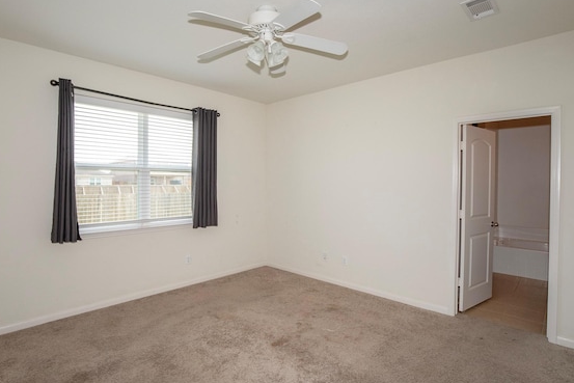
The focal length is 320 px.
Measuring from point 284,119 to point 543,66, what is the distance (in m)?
3.19

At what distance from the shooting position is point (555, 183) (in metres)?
2.90

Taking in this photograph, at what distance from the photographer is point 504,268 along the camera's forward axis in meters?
5.15

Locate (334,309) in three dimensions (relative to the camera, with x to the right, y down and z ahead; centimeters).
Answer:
(53, 131, 361)

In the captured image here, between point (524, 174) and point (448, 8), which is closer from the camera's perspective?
point (448, 8)

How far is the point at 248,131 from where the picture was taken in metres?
5.13

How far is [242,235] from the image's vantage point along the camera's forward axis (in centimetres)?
508

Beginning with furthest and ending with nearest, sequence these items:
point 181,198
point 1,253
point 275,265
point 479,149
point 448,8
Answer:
point 275,265 > point 181,198 > point 479,149 > point 1,253 > point 448,8

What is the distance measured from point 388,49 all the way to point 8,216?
13.0 ft

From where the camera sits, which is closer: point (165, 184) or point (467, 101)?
point (467, 101)

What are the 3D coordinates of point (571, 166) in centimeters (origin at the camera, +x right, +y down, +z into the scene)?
(244, -22, 284)

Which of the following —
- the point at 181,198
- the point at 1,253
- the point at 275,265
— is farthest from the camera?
the point at 275,265

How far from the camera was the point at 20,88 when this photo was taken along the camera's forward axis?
2.94 metres

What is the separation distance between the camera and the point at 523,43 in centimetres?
303

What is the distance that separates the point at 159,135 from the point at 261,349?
282 centimetres

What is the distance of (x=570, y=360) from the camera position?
2.67 metres

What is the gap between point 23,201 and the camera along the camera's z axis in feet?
9.80

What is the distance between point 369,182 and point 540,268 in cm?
295

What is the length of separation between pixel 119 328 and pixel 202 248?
162 cm

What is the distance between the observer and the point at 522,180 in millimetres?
5898

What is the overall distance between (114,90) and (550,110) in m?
4.38

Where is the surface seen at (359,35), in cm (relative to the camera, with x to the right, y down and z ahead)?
(65, -139, 285)

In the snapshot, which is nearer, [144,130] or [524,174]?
[144,130]
